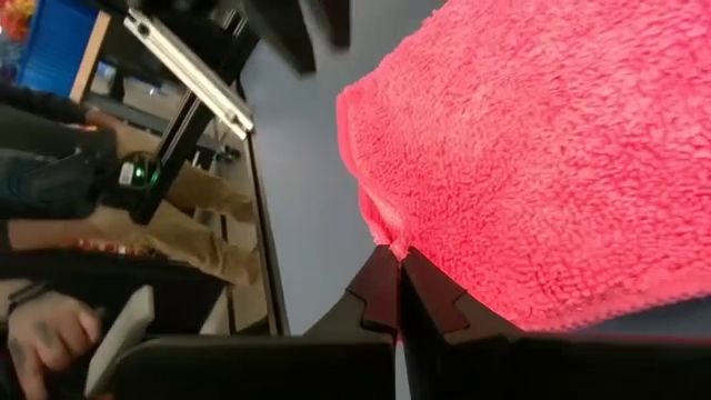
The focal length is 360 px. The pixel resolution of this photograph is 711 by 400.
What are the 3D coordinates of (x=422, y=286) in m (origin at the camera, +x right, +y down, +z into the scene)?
(0.014, 0.018, 0.077)

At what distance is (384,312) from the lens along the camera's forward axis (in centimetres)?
6.6

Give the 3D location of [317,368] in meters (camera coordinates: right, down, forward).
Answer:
(-0.004, 0.016, 0.033)

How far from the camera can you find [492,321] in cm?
6.2

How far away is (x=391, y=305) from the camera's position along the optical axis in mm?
69

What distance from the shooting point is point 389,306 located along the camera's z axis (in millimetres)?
68

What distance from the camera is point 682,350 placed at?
0.111 feet

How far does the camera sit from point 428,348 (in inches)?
2.65

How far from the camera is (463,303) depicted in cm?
6.9

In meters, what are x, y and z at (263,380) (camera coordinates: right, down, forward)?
(-0.009, 0.017, 0.034)

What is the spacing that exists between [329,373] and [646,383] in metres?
0.030

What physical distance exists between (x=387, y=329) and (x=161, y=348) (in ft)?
0.117

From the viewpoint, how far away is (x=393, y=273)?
8.4cm

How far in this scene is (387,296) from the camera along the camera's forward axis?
2.85 inches

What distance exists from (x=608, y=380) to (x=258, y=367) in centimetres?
3.3

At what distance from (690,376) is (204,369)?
46 mm
